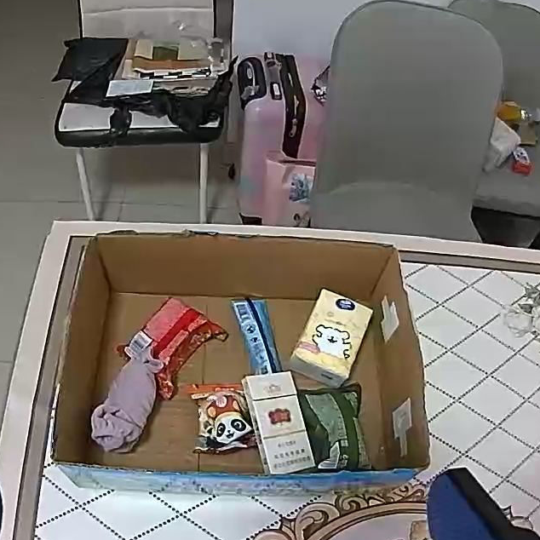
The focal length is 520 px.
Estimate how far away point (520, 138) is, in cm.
126.0
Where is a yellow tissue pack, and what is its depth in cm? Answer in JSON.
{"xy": [332, 336], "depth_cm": 55.3}
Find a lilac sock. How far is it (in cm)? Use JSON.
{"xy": [128, 409], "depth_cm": 51.6}
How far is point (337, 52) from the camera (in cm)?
90.3
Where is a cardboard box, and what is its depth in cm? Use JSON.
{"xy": [123, 264], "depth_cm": 59.3}
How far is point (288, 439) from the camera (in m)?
0.514
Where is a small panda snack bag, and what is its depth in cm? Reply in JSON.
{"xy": [227, 422], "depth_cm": 50.7}
